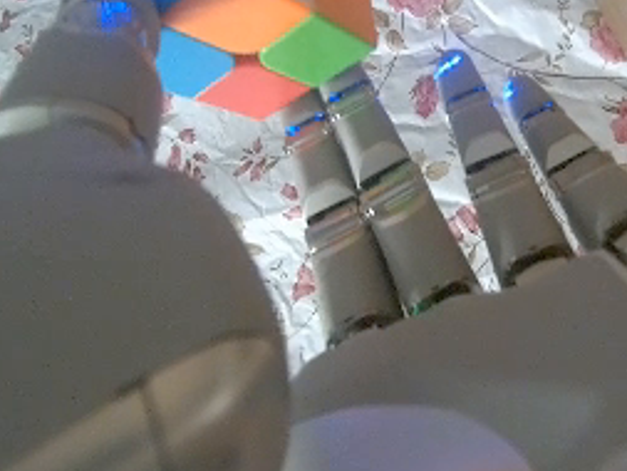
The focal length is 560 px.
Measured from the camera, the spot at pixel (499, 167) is 129 millimetres away.
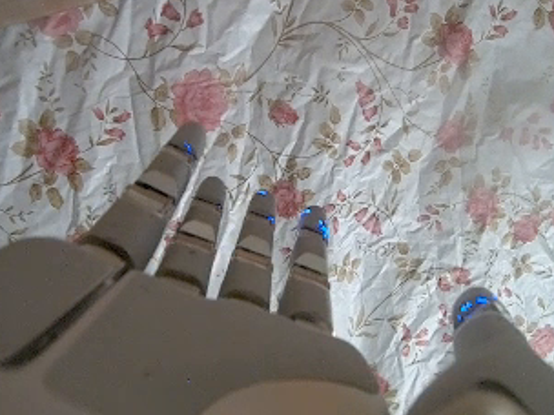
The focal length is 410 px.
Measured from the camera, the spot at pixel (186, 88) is 550 millimetres away.
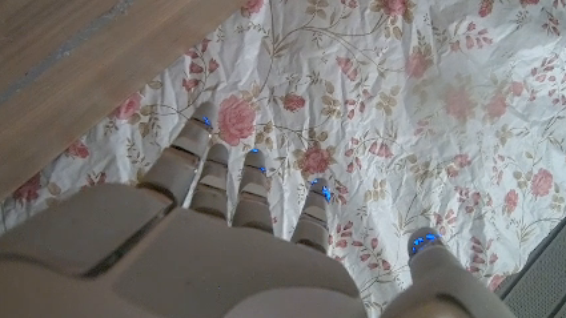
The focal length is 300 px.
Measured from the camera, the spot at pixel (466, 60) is 615 millimetres away.
